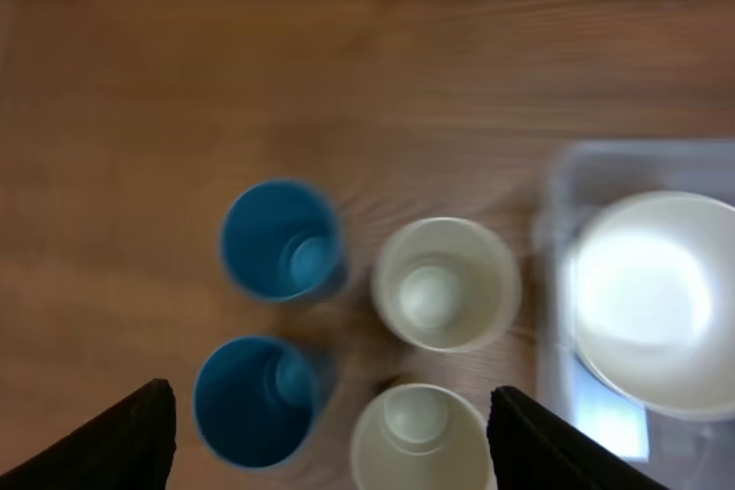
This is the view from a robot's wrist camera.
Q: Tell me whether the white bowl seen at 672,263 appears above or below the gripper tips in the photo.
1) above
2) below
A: 1
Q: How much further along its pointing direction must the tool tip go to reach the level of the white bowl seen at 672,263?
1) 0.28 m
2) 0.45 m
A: 1
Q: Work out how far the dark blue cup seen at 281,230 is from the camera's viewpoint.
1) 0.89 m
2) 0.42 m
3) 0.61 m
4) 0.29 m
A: 2
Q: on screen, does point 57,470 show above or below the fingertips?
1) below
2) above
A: 1
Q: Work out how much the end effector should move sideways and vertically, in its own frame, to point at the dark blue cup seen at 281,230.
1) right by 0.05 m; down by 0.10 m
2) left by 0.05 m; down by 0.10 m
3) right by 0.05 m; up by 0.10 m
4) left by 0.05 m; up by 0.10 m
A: 2
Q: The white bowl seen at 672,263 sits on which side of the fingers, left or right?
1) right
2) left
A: 1
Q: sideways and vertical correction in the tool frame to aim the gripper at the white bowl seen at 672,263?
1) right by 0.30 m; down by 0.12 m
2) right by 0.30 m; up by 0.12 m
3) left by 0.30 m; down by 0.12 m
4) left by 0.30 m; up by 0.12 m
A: 1
